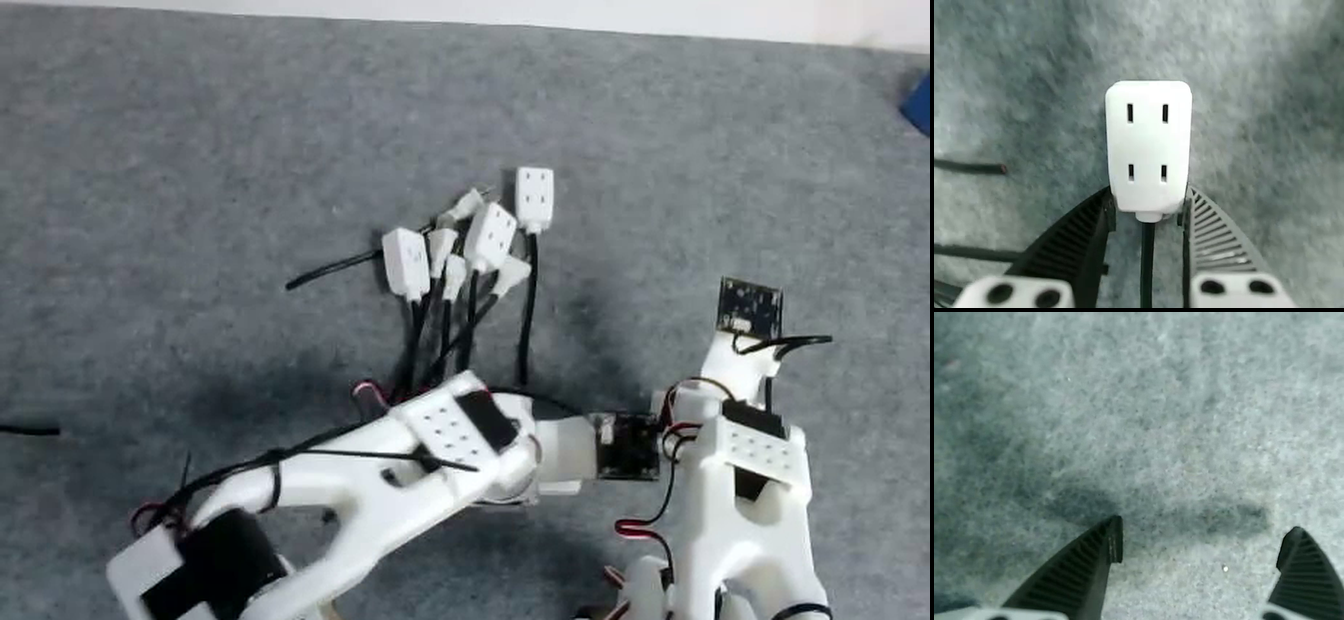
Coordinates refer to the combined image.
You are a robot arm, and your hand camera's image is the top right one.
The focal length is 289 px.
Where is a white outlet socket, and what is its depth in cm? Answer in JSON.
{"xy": [1149, 144], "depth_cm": 10.8}
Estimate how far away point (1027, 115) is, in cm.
12.4
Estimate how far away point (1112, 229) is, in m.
0.12
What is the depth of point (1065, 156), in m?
0.13
